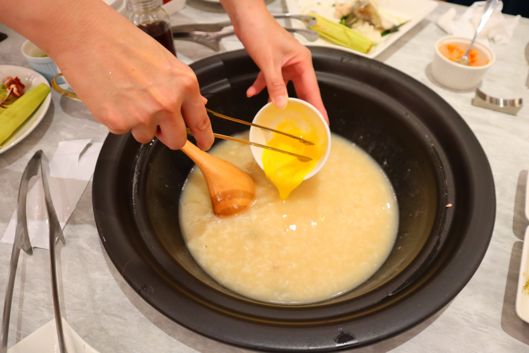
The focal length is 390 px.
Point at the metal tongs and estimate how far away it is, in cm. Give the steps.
Pixel: (217, 32)
Edge pixels: (173, 35), (314, 24)
Span in the image = √((314 - 173)² + (35 - 24)²) = 141 px
Actual span ≈ 18.4 cm
Depth = focal length × actual span / span in the image = 390 × 18.4 / 141 = 50.9 cm
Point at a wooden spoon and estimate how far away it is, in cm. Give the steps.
Pixel: (223, 182)
Edge pixels: (186, 141), (246, 208)
Span in the image = √((246 - 186)² + (208 - 141)²) = 90 px
Actual span ≈ 8.7 cm
Depth = focal length × actual span / span in the image = 390 × 8.7 / 90 = 37.7 cm
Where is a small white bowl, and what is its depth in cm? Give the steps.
Pixel: (295, 116)
Edge pixels: (254, 123), (330, 133)
Span in the image = √((330 - 254)² + (133 - 123)²) = 77 px
Actual span ≈ 7.7 cm
Depth = focal length × actual span / span in the image = 390 × 7.7 / 77 = 39.0 cm
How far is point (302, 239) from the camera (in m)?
0.379
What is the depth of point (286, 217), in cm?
39.6
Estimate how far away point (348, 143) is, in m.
0.455
